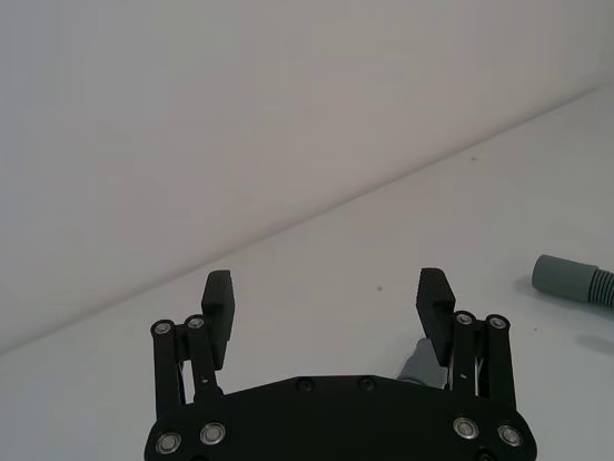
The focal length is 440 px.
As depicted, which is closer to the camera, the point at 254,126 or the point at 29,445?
the point at 29,445

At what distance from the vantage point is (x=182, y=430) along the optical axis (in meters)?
0.102

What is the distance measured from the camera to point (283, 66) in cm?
42.7

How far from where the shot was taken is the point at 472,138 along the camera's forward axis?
0.621 metres

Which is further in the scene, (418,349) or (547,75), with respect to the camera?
(547,75)

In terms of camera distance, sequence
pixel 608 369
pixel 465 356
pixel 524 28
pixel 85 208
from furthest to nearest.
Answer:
pixel 524 28 → pixel 85 208 → pixel 608 369 → pixel 465 356

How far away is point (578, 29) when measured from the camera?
24.18 inches

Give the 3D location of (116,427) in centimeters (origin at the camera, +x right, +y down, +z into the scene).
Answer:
(-14.2, 14.7, 32.5)

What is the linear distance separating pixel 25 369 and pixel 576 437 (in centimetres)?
43.4

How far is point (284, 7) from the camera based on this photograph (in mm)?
405

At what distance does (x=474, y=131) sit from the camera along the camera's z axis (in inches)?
24.28

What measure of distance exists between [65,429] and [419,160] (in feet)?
1.613

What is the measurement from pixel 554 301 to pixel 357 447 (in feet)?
0.966

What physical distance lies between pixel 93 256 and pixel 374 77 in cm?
35.2

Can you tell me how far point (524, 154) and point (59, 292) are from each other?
550mm

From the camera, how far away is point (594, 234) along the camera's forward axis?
15.04 inches

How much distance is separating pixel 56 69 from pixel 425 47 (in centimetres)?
39.1

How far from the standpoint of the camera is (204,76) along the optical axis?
389 millimetres

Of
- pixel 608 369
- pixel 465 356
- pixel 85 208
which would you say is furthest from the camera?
pixel 85 208

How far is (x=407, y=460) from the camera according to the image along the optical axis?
0.094 metres

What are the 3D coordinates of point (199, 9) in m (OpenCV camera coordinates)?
(-0.090, -0.185, 0.365)

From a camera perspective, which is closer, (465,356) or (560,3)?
(465,356)

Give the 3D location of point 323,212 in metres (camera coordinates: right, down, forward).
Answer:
(0.020, -0.022, 0.537)
